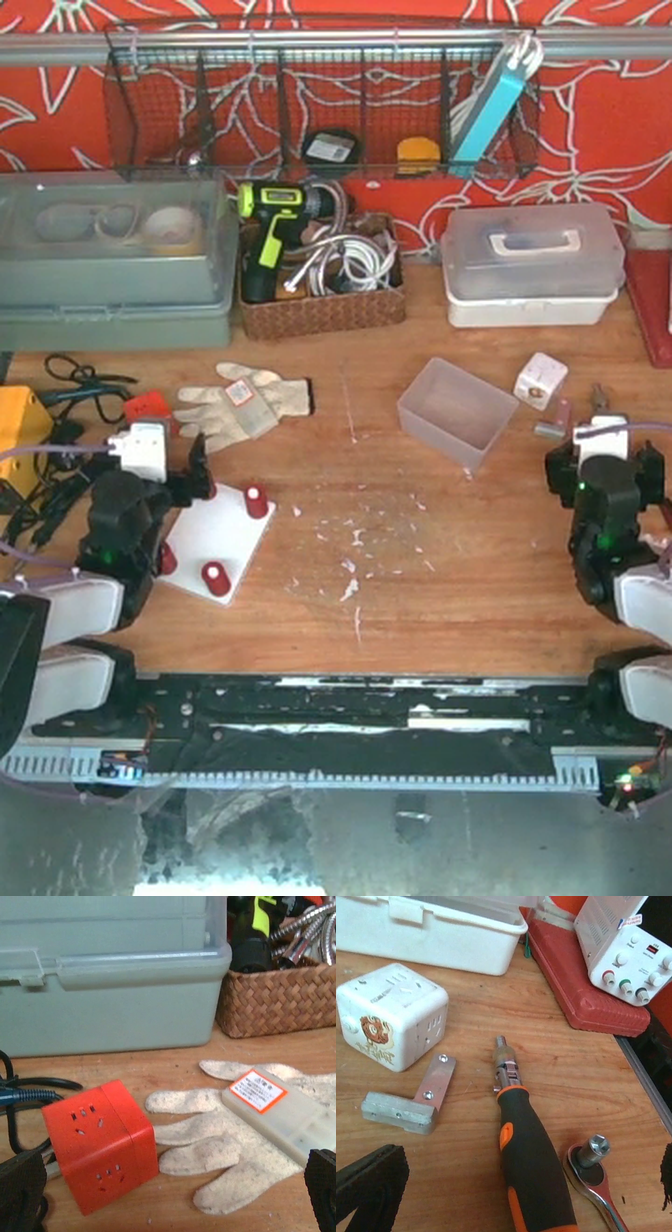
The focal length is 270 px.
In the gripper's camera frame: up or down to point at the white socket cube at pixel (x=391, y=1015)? up
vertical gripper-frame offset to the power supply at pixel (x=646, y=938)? 6.1 centimetres up
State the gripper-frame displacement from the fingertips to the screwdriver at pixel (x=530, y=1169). 0.2 centimetres to the left, then 6.0 centimetres down, then 4.8 centimetres forward
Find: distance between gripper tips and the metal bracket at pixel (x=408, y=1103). 12.0 centimetres
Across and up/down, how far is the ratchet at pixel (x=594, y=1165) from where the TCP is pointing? 4.5 centimetres to the right, then 9.0 centimetres down
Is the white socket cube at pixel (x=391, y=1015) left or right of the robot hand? left
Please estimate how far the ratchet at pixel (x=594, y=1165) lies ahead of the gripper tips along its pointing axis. 7.8 centimetres
